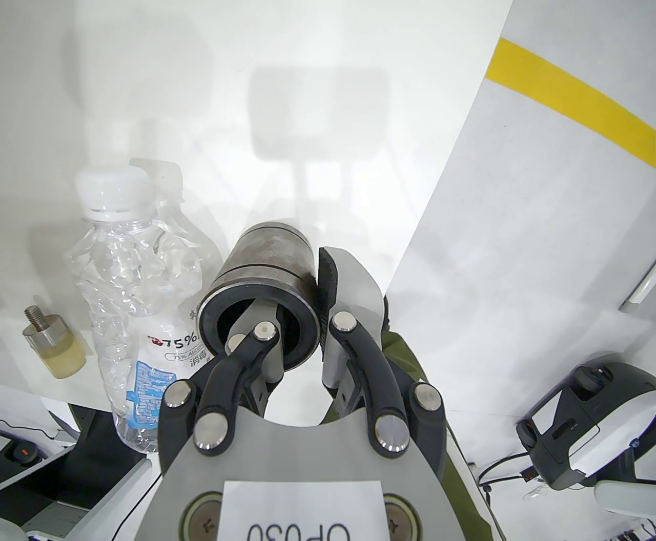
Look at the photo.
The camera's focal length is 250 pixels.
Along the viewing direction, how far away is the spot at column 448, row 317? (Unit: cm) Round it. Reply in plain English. In this image, the depth of the spot at column 448, row 317 is roughly 91 centimetres.
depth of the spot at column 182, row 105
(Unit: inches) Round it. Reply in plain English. Looking through the camera, the spot at column 182, row 105 is about 5 inches away.
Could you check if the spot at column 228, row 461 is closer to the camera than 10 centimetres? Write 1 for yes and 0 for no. 1
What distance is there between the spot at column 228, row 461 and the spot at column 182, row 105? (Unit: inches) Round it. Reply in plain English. The segment joining the spot at column 228, row 461 and the spot at column 182, row 105 has a length of 6 inches.
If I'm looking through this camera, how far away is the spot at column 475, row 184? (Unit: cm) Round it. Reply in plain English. The spot at column 475, row 184 sits 69 centimetres from the camera.
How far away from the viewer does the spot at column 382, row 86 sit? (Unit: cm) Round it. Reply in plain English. Measured from the camera, the spot at column 382, row 86 is 11 centimetres away.
